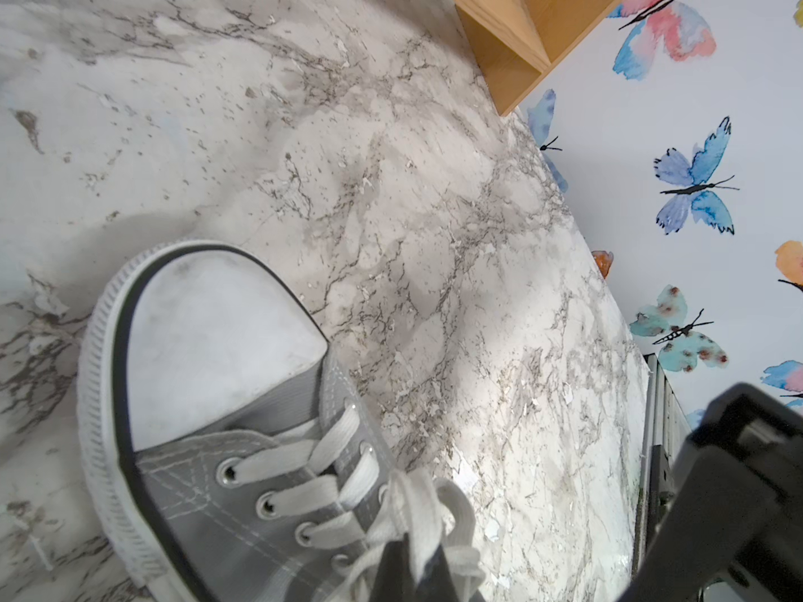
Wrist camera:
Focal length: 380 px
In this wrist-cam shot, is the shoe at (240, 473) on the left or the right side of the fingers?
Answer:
left
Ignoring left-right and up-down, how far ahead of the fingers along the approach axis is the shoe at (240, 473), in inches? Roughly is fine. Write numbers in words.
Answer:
one inch
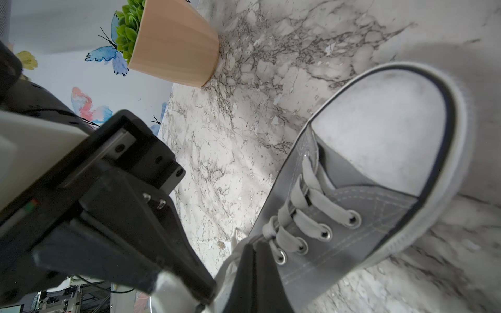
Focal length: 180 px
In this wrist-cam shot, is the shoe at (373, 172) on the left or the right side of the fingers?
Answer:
right
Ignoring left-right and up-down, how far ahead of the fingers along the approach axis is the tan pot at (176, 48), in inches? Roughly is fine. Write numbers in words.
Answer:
ten inches
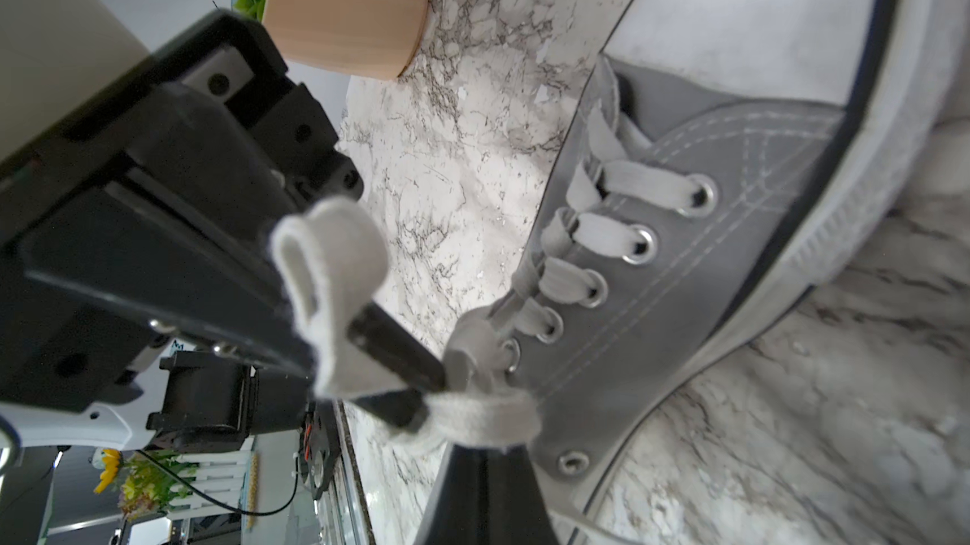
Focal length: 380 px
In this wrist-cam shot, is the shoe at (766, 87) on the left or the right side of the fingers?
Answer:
right
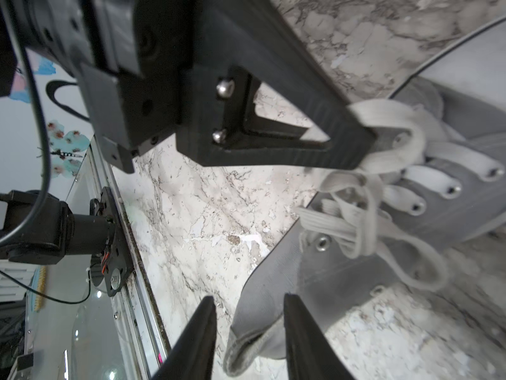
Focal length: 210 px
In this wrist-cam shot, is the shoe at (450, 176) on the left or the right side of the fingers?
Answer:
right
